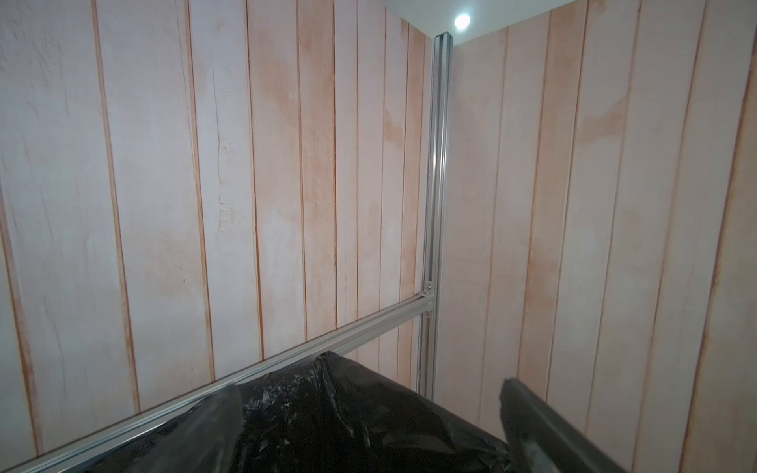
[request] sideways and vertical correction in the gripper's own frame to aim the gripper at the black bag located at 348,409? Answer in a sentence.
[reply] The alignment correction needed for the black bag located at 348,409 in the gripper frame is 2.5 centimetres to the left and 22.6 centimetres down.
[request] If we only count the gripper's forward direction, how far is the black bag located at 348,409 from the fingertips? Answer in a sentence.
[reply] The gripper's remaining advance to be level with the black bag located at 348,409 is 14.5 centimetres.
